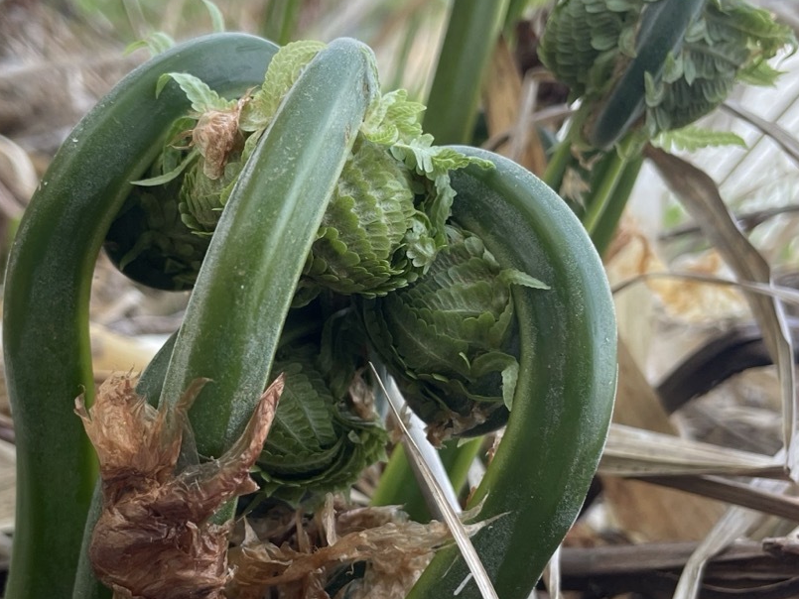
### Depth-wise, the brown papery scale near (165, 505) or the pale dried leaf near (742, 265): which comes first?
the brown papery scale

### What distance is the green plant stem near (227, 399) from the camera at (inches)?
8.0in

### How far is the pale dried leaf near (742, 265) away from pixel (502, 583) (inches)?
5.4in

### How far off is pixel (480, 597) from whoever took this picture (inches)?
8.9in

